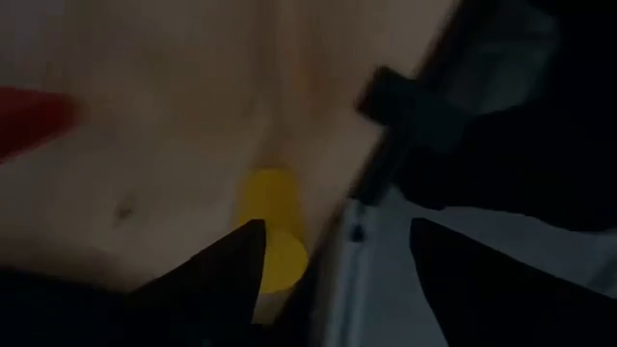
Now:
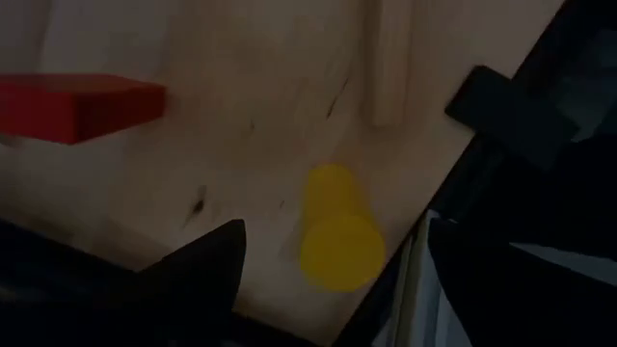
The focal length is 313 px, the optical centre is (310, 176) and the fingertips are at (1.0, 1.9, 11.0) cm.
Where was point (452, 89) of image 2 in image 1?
[360, 85]
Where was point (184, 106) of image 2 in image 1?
[95, 112]
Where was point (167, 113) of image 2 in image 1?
[78, 121]
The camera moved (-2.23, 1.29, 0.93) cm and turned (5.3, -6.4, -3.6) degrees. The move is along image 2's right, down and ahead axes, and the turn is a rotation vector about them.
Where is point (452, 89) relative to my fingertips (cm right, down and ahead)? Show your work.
Match in image 1: (360, 85)
Lens distortion: small
Without the rotation = (360, 85) rotated by (-5.3, 6.4, 3.6) degrees = (400, 118)
Disparity in x = 400 − 452 = -52 px
Pixels from centre = 400 − 310 = 90 px
Depth = (focal length × move right − pixels from centre × move ahead) ÷ disparity = (313 × (-2.23) − 90 × 0.93) ÷ (-52) = (-697.99 − 83.7) ÷ (-52) = -781.69 ÷ (-52) = 15.0 cm
Right of the camera = (x − centre x) × depth ÷ focal length = (452 − 310) × 15.0 ÷ 313 = 6.8 cm
Down from the camera = (y − centre y) × depth ÷ focal length = (89 − 176) × 15.0 ÷ 313 = -4.2 cm
From the fingertips = (right, down, depth) − fingertips = (6.8, -4.2, 15.0) − (1.0, 1.9, 11.0) = (5.8, -6.1, 4.0) cm
Is that point where the fingertips would close? no
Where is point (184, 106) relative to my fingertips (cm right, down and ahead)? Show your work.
Match in image 1: (95, 112)
Lens distortion: small
Without the rotation = (95, 112) rotated by (-5.3, 6.4, 3.6) degrees = (149, 134)
Disparity in x = 149 − 184 = -35 px
Pixels from centre = 149 − 310 = -161 px
Depth = (focal length × move right − pixels from centre × move ahead) ÷ disparity = (313 × (-2.23) − (-161) × 0.93) ÷ (-35) = (-697.99 − (-149.73)) ÷ (-35) = -548.26 ÷ (-35) = 15.7 cm
Right of the camera = (x − centre x) × depth ÷ focal length = (184 − 310) × 15.7 ÷ 313 = -6.3 cm
Down from the camera = (y − centre y) × depth ÷ focal length = (106 − 176) × 15.7 ÷ 313 = -3.5 cm
From the fingertips = (right, down, depth) − fingertips = (-6.3, -3.5, 15.7) − (1.0, 1.9, 11.0) = (-7.3, -5.4, 4.7) cm
Is that point where the fingertips would close? no
